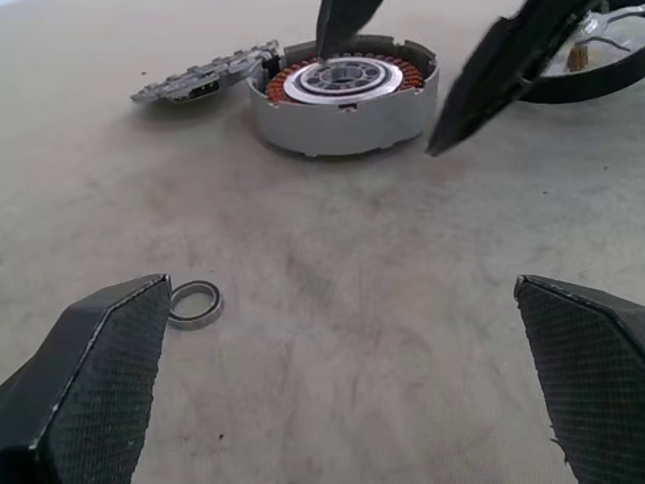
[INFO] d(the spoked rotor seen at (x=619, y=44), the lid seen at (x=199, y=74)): 8.2 in.
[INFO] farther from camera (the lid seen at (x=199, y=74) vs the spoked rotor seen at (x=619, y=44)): The lid.
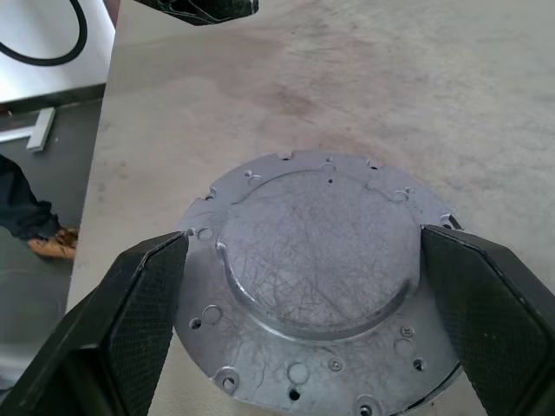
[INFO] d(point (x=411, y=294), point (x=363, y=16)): 9.9 in.
